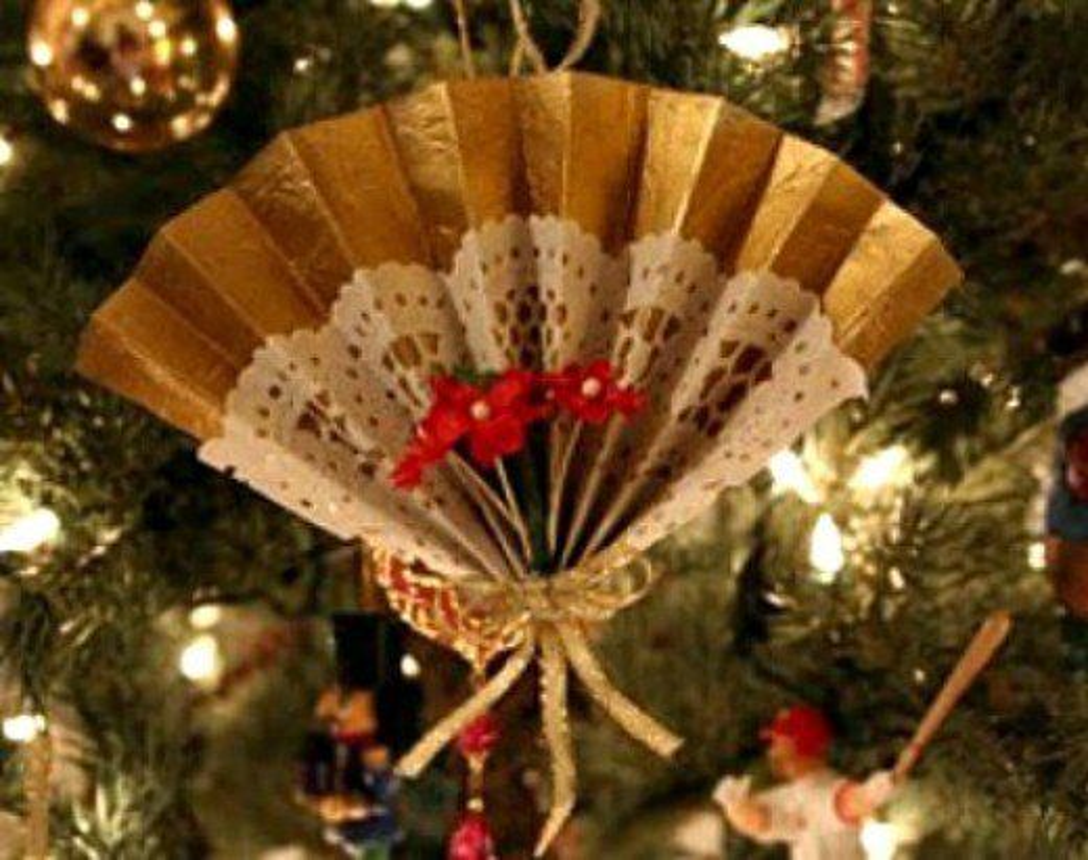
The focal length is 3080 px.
Question: Depth reading at the gold ribbon located at (x=555, y=658)? In centimeters, please.
Answer: About 54.4 cm.

Question: How much is the distance from the wooden stick located at (x=955, y=689) to the nutcracker figurine located at (x=363, y=737)? In centimeters, please.
Answer: About 11.9 cm.

Question: So which is further, the nutcracker figurine located at (x=363, y=737) or the spot at pixel (x=93, y=7)?
Answer: The nutcracker figurine located at (x=363, y=737).

Question: The spot at pixel (x=93, y=7) and the gold ribbon located at (x=555, y=658): distance? In centimeters, please.
Answer: About 14.0 cm.

Question: Could you estimate how far the wooden stick located at (x=955, y=689) is from the camera? In centimeters, please.
Answer: About 60.1 cm.

Question: If you stretched a string from the spot at pixel (x=775, y=356) straight to the paper fan ornament located at (x=519, y=337), how long would it be? In centimeters, please.
Answer: About 4.4 cm.

Question: Where along the depth axis is the paper fan ornament located at (x=519, y=337), counting from the camera? In centimeters, please.
Answer: About 53.3 cm.

